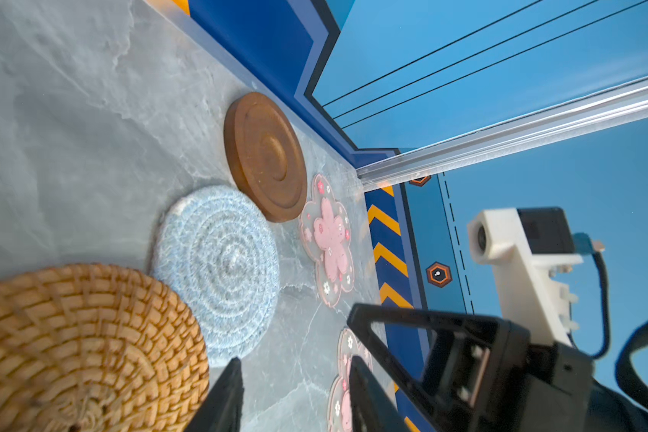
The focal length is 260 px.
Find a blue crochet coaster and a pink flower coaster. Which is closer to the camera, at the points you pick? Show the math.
Blue crochet coaster: pixel (215, 254), depth ≈ 15.9 cm
Pink flower coaster: pixel (324, 228), depth ≈ 31.8 cm
Depths: 15.9 < 31.8
Closer to the camera: blue crochet coaster
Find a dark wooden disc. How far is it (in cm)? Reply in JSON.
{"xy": [261, 142], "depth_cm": 22.2}
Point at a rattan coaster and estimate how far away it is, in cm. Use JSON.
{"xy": [75, 367], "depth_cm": 9.3}
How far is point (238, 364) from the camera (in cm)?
8.9
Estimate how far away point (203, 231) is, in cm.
15.5
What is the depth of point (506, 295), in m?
0.17
